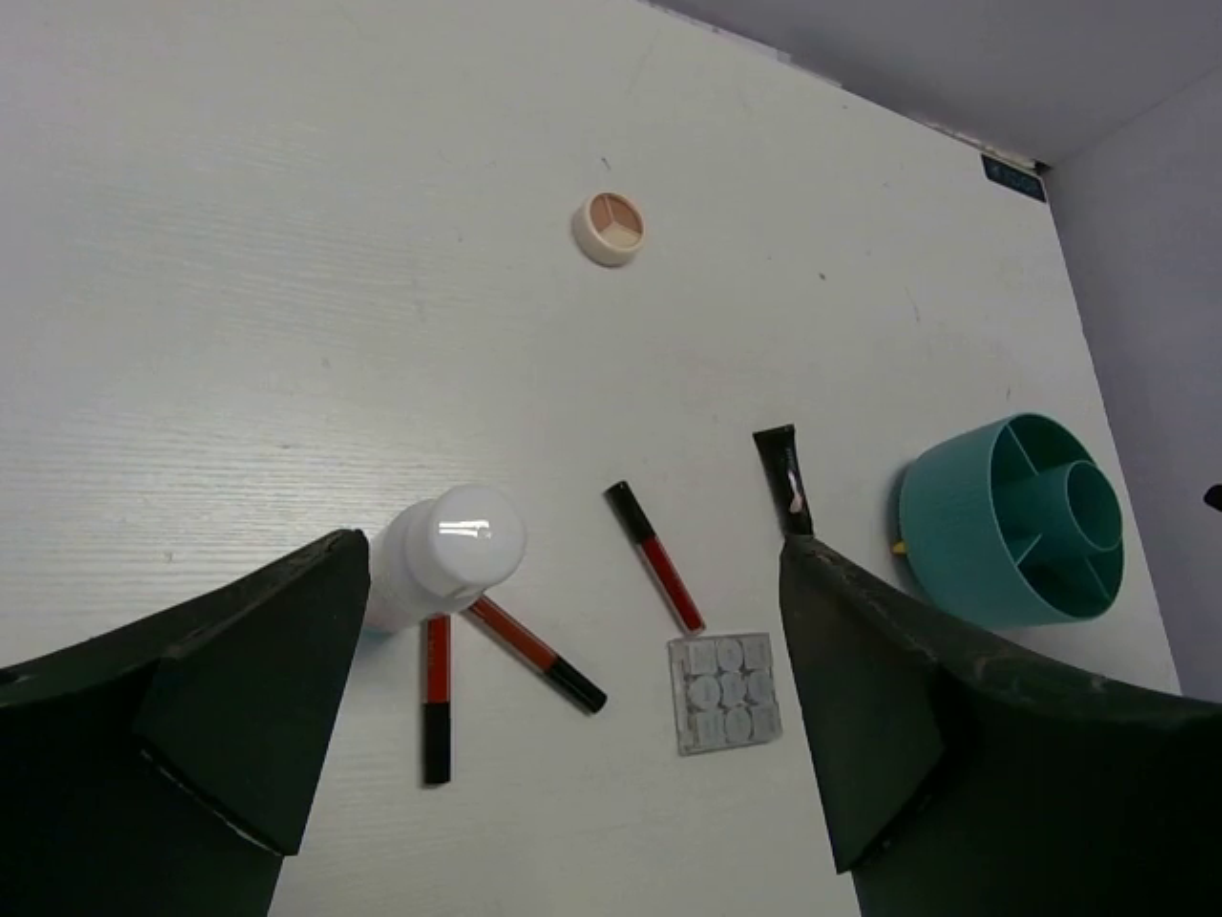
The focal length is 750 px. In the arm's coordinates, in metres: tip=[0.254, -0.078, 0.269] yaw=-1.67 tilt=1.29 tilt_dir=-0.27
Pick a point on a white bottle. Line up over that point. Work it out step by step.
White bottle: at (447, 549)
Where the gripper would land: (325, 664)
Offset right in the image ≈ 0.009 m
Offset up in the image ≈ 0.024 m
Image right, in the arm's axes = (cos(yaw), sin(yaw)) = (cos(-1.67), sin(-1.67)) = (-0.099, -0.995)
Image up, in the arm's axes = (-sin(yaw), cos(yaw)) = (0.995, -0.099)
Move = offset right × image right + offset up × image up = 0.009 × (-0.099, -0.995) + 0.024 × (0.995, -0.099) = (0.023, -0.011) m
Goal = tip + move = (0.254, -0.078) + (0.023, -0.011) = (0.277, -0.089) m
Distance to move = √(0.023² + (-0.011)²) = 0.025 m
Lined up before moving (within 0.02 m)? 0.025 ≥ 0.02, so no
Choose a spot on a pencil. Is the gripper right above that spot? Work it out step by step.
Pencil: at (621, 495)
Where the gripper would land: (325, 664)
Offset right in the image ≈ 0.156 m
Offset up in the image ≈ 0.105 m
Image right, in the arm's axes = (cos(yaw), sin(yaw)) = (cos(-1.67), sin(-1.67)) = (-0.099, -0.995)
Image up, in the arm's axes = (-sin(yaw), cos(yaw)) = (0.995, -0.099)
Move = offset right × image right + offset up × image up = 0.156 × (-0.099, -0.995) + 0.105 × (0.995, -0.099) = (0.089, -0.166) m
Goal = tip + move = (0.254, -0.078) + (0.089, -0.166) = (0.343, -0.244) m
Distance to move = √(0.089² + (-0.166)²) = 0.188 m
Lined up (within 0.02 m)? 0.188 ≥ 0.02, so no
